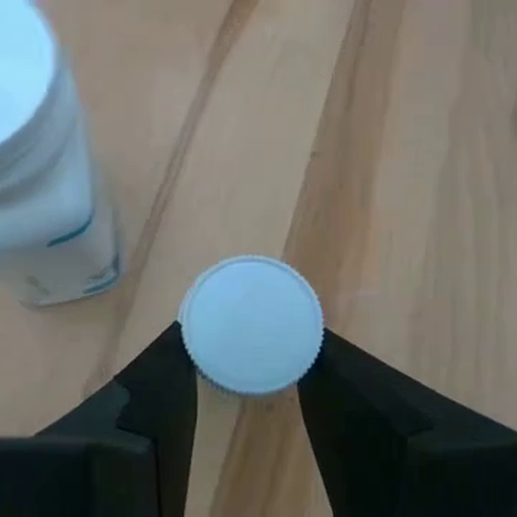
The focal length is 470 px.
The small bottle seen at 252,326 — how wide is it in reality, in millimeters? 26 millimeters
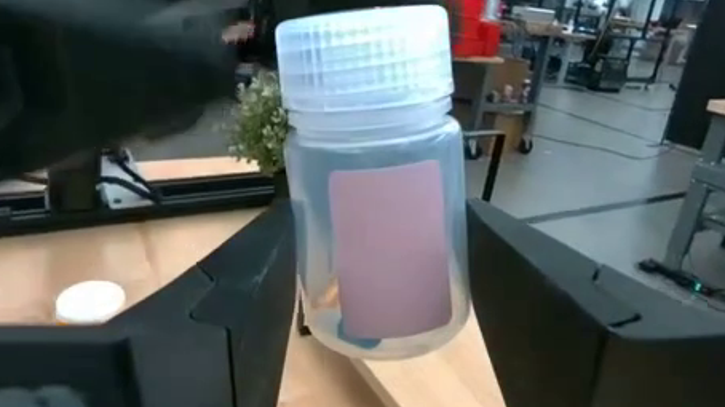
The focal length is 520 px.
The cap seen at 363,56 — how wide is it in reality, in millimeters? 17 millimeters
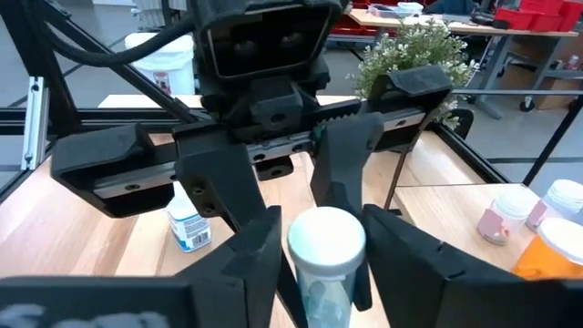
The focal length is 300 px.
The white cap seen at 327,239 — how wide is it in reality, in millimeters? 26 millimeters
